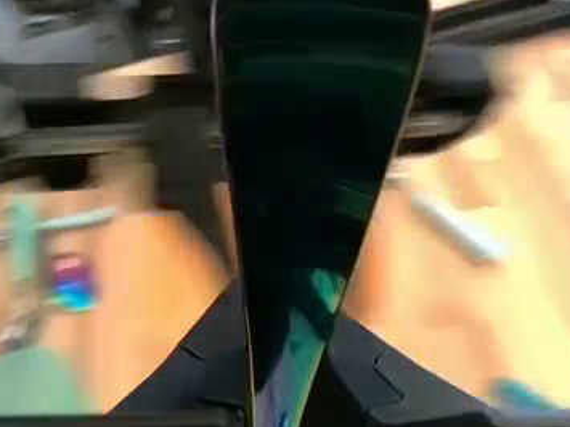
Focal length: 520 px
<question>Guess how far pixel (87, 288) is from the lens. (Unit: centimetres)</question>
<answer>46.1</answer>
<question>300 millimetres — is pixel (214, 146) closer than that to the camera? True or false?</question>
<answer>true</answer>
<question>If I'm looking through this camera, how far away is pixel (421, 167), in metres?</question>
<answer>0.481</answer>
